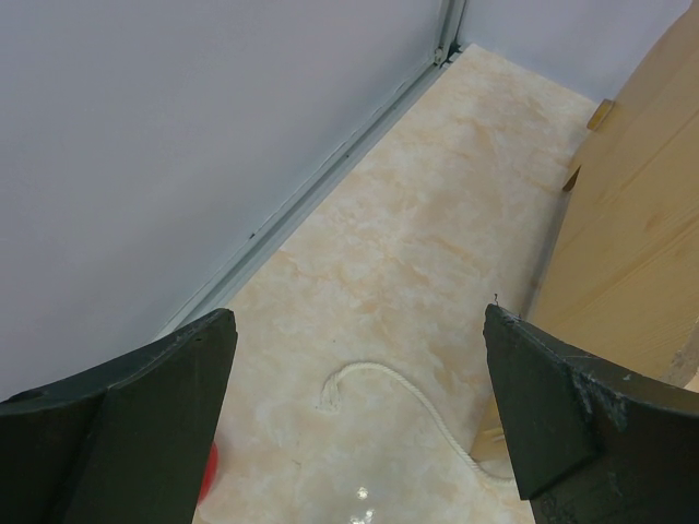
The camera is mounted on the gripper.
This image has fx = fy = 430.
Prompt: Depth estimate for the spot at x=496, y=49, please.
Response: 624 mm

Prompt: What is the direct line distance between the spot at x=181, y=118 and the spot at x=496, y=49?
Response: 502 mm

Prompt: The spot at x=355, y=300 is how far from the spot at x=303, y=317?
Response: 54 mm

